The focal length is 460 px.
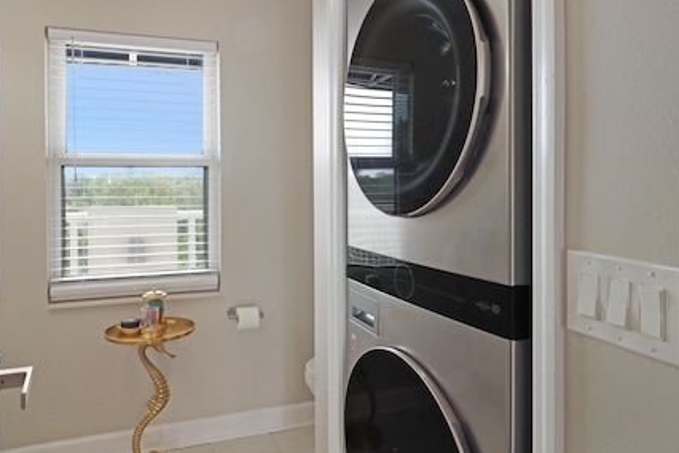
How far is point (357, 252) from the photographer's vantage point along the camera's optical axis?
1.37 m

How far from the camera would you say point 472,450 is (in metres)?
0.93

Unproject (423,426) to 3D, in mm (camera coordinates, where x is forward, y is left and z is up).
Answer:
(1055, -177, -446)

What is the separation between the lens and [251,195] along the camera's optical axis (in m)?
2.50

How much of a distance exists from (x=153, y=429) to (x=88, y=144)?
1.52 metres

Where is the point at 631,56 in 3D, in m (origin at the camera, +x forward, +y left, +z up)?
(0.72, -0.41, 0.24)

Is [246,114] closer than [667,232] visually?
No

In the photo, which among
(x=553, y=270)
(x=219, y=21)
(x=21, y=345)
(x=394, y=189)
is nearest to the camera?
(x=553, y=270)

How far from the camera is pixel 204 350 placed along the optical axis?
7.88 ft

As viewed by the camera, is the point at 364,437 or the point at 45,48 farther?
the point at 45,48

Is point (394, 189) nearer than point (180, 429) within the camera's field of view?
Yes

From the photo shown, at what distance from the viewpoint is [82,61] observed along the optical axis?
213 cm

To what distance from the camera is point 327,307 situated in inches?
61.9

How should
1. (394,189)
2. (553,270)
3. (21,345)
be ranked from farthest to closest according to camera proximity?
1. (21,345)
2. (394,189)
3. (553,270)

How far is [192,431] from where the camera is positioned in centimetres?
235

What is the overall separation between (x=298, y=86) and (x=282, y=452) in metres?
1.98

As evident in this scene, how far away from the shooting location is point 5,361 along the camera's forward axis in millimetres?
1985

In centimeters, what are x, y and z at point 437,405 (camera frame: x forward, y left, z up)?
(100, -20, -38)

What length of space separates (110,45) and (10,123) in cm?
62

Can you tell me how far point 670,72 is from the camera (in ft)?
2.23

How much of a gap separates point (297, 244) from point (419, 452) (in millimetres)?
1669

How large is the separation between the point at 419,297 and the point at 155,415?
1646 mm

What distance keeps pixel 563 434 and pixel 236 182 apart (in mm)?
1978
